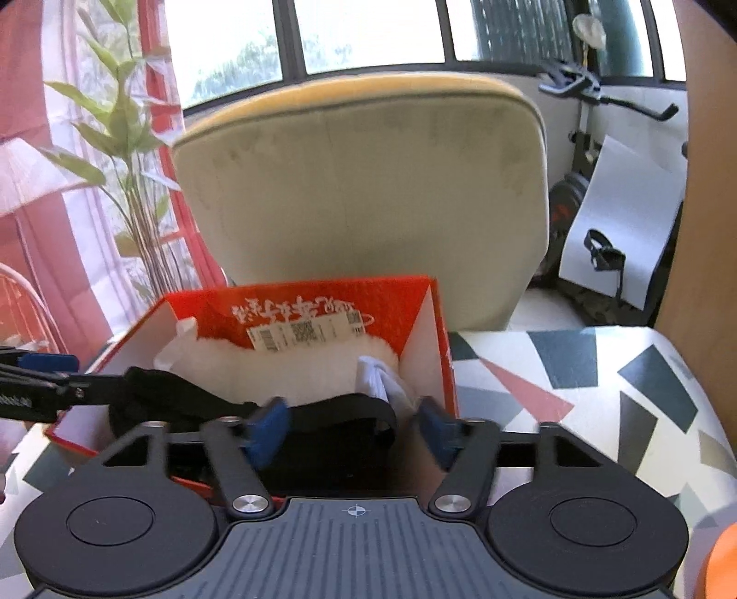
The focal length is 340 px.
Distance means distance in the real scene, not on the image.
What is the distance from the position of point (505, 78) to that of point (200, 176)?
1.52m

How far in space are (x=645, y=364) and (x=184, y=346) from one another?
537mm

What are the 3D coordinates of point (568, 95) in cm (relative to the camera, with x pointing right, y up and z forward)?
(61.7, 64.8, 67.5)

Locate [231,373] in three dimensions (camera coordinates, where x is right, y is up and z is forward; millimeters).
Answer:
(-112, -47, 306)

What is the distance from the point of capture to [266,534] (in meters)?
0.05

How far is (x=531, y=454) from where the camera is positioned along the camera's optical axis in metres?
0.08

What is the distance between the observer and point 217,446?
0.08m

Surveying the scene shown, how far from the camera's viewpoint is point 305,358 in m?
0.33

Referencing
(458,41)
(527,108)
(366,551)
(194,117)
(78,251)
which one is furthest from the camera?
(194,117)

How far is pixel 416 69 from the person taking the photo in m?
1.24

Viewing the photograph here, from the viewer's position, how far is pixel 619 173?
785 millimetres

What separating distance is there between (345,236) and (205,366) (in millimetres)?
193

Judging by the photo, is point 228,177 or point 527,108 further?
point 228,177

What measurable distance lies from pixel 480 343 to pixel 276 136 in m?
0.34

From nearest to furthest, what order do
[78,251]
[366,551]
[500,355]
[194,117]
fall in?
1. [366,551]
2. [500,355]
3. [78,251]
4. [194,117]

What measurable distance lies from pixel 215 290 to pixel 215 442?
0.998 ft

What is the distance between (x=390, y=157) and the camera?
0.28m

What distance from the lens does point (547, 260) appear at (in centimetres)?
135.5

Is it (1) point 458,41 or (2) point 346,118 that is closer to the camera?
(2) point 346,118

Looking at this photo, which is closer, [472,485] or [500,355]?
[472,485]

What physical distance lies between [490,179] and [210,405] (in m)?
0.32

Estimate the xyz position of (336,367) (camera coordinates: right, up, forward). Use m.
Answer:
(-0.014, -0.040, 0.306)

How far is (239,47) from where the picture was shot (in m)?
1.25
